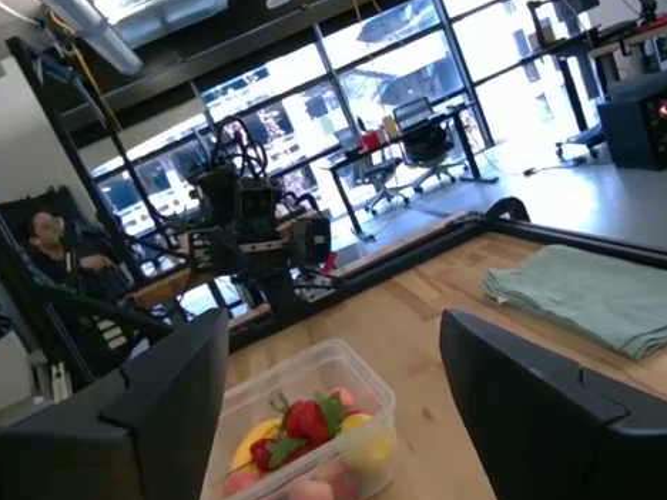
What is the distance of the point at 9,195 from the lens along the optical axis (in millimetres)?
3413

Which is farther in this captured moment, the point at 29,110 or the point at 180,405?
the point at 29,110

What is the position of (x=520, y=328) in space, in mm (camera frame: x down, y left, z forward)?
(82, -194, 494)

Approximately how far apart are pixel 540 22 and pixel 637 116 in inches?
42.13

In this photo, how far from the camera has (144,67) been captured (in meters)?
3.884

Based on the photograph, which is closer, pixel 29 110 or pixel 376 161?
pixel 29 110

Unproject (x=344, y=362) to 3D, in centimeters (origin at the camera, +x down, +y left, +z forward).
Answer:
(10.9, -1.0, 45.1)

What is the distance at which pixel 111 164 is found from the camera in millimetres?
3888

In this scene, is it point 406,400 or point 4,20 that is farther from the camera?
point 4,20

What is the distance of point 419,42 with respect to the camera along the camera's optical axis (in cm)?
428.8

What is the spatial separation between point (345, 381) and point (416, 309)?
0.725 feet

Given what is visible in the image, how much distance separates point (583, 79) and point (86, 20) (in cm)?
359.3

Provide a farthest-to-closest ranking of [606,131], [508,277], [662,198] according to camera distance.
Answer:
1. [606,131]
2. [662,198]
3. [508,277]

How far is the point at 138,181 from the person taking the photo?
12.532 feet

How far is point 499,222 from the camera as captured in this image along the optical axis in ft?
2.695

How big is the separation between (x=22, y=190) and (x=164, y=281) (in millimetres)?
2185

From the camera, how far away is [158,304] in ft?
6.862

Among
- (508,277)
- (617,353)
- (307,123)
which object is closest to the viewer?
(617,353)

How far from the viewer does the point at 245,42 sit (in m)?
4.013

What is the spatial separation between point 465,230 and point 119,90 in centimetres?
390.7

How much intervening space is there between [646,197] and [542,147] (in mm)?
1711

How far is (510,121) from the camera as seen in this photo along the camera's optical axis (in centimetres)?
438.1

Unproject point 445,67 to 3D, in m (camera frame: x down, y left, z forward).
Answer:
(-1.686, -1.026, 4.351)
